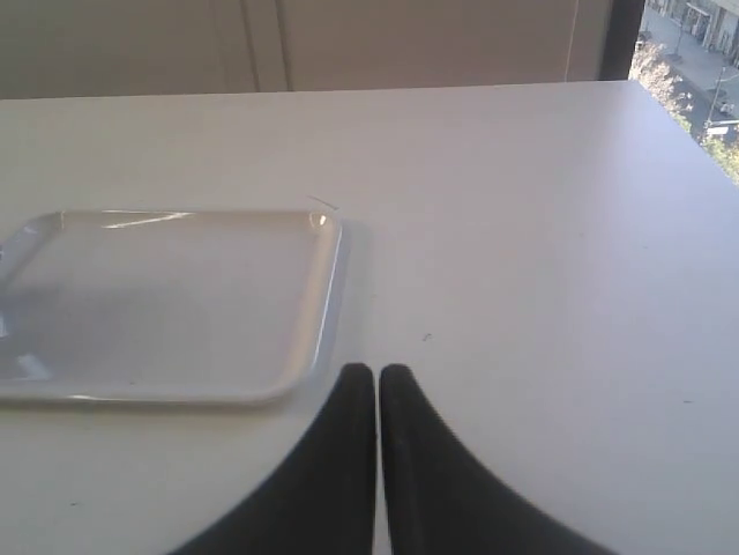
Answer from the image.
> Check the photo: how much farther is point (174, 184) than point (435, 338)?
15.6 cm
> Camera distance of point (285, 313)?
34.9 cm
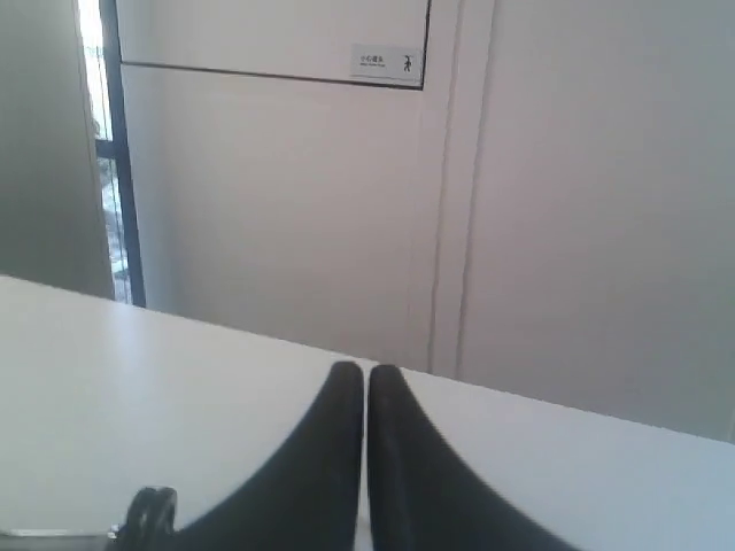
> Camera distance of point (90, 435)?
70.0 cm
